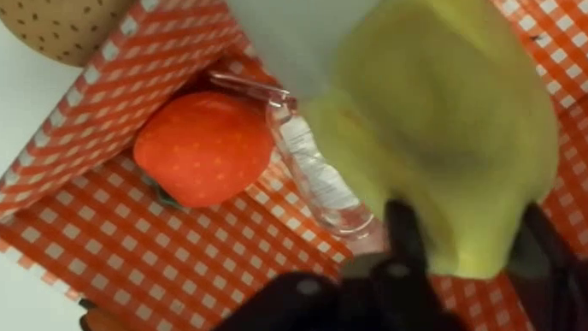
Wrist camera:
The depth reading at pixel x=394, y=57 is 0.14 meters.
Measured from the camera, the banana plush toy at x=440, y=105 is 0.14 meters away.
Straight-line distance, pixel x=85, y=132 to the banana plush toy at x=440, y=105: 0.14 meters.
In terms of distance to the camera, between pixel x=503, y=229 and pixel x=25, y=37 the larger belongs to pixel x=25, y=37.
